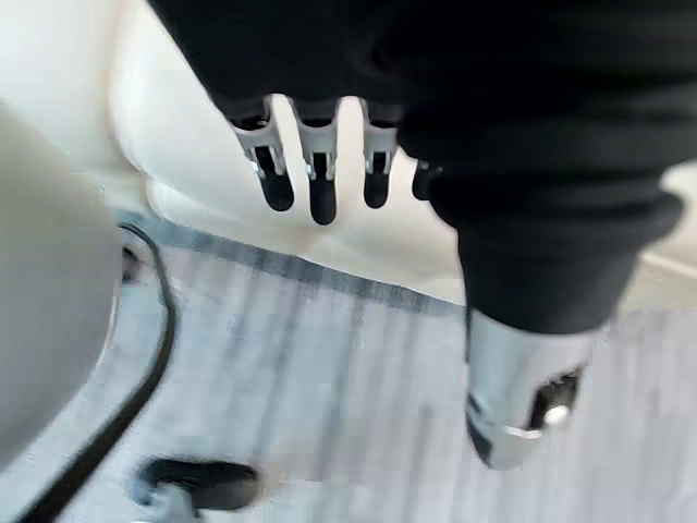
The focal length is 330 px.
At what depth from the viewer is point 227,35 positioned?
0.201ft

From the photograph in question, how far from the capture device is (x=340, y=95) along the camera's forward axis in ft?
0.236

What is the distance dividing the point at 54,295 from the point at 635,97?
14.9 cm

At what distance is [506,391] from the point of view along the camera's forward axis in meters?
0.071

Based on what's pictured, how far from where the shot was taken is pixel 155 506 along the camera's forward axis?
47.0 centimetres

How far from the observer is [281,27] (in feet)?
0.192

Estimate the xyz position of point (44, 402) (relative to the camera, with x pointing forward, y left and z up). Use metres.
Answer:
(0.115, 0.110, -0.047)

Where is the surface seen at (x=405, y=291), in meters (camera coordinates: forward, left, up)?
(0.674, -0.098, -0.043)

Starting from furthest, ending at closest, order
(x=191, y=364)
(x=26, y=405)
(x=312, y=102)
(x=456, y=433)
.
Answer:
1. (x=456, y=433)
2. (x=191, y=364)
3. (x=26, y=405)
4. (x=312, y=102)

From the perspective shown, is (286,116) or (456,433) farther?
(456,433)

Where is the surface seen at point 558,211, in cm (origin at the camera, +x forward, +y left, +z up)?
(5.1, -3.1, 0.9)

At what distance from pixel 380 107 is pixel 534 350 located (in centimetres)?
9.5

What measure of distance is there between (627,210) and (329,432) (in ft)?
2.012

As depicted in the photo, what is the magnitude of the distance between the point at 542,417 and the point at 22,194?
0.206m

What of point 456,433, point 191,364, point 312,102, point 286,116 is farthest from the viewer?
point 456,433

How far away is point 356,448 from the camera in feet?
1.953

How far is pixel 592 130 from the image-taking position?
4.5 centimetres

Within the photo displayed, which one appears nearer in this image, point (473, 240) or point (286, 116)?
point (473, 240)

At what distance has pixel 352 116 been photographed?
9.11 inches

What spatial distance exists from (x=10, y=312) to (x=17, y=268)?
13 mm

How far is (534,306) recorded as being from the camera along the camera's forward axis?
0.060 metres

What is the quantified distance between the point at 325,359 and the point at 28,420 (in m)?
0.466

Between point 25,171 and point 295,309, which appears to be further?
point 295,309
